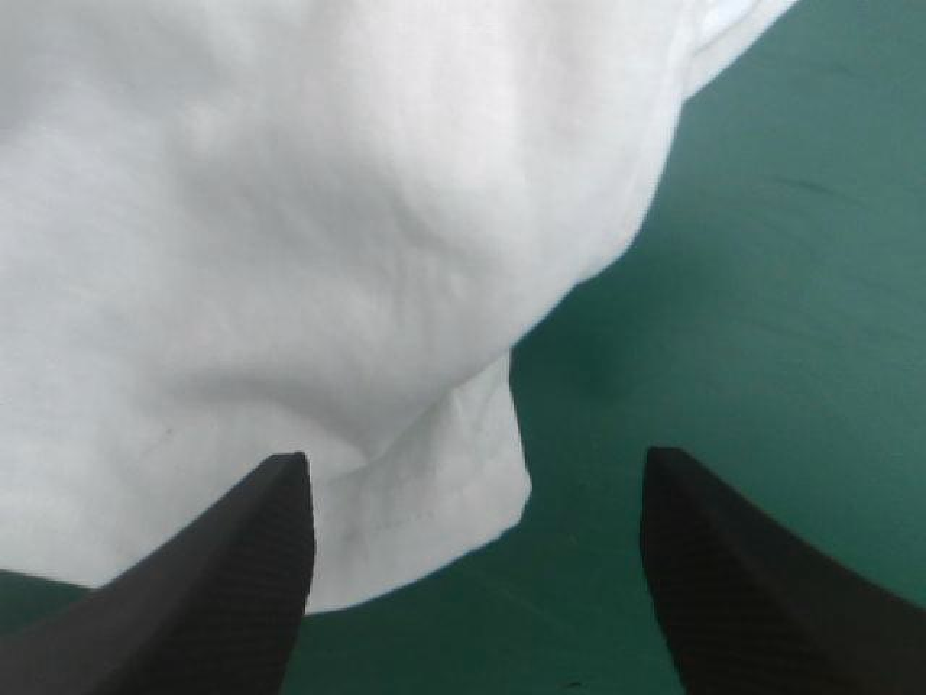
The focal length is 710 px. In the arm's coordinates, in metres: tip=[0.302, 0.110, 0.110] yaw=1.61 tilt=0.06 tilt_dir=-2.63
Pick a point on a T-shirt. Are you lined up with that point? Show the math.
T-shirt: at (291, 246)
Going straight down, the gripper lands at: (471, 446)
Offset right in the image ≈ -0.032 m
Offset up in the image ≈ 0.039 m
Image right, in the arm's axes = (cos(yaw), sin(yaw)) = (cos(1.61), sin(1.61)) = (-0.039, 0.999)
Image up, in the arm's axes = (-sin(yaw), cos(yaw)) = (-0.999, -0.039)
Move = offset right · image right + offset up · image up = -0.032 · (-0.039, 0.999) + 0.039 · (-0.999, -0.039) = (-0.038, -0.033) m
Target = tip + move = (0.302, 0.110) + (-0.038, -0.033) = (0.264, 0.077) m
Length of the move = √((-0.038)² + (-0.033)²) = 0.050 m
Lined up (within 0.02 m)? 0.050 ≥ 0.02, so no
